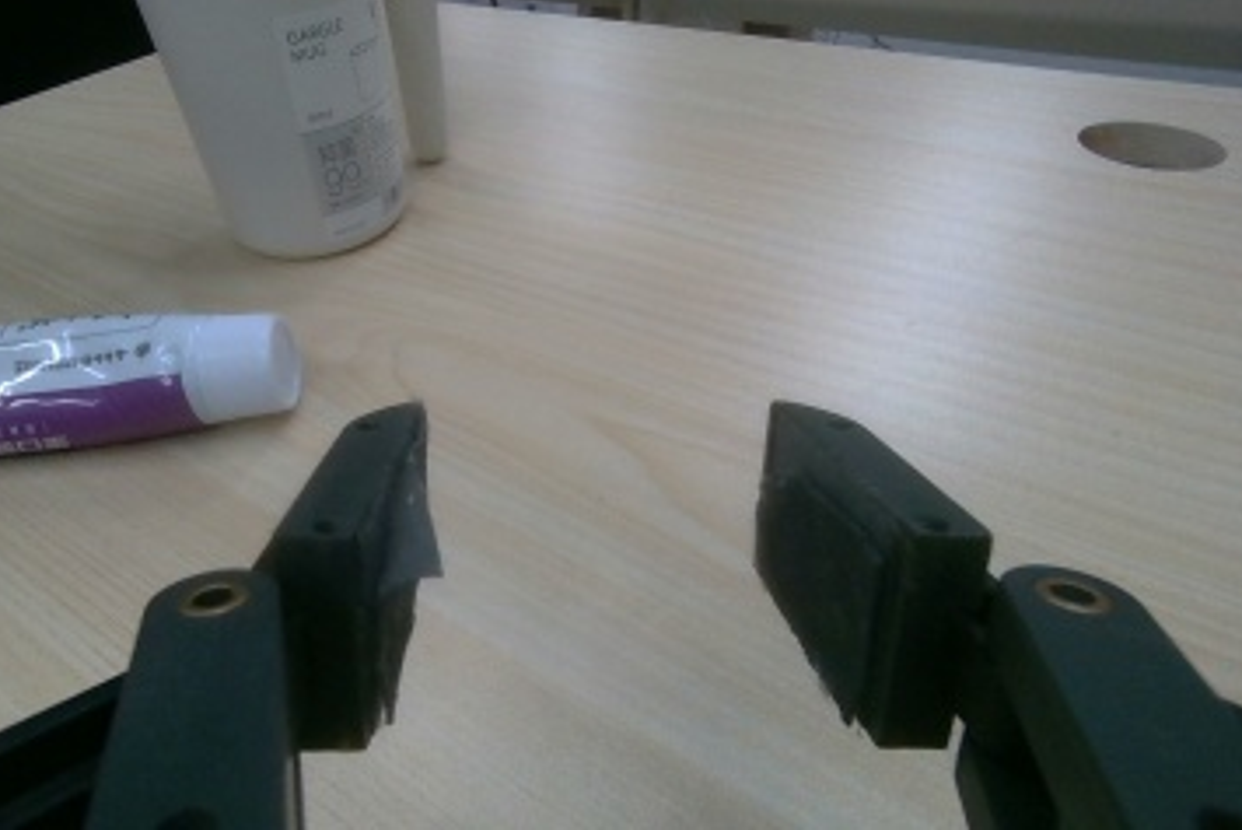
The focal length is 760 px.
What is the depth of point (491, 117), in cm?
36.3
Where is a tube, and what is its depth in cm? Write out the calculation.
Pixel: (33, 390)
Edges: (36, 325), (49, 450)
Size in pixels = √((49 - 36)² + (450 - 325)²) = 126 px
True size ≈ 3.4 cm
Distance = focal length × true size / size in pixels = 760 × 3.4 / 126 = 20.5 cm
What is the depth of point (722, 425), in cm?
19.5
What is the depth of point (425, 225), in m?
0.286
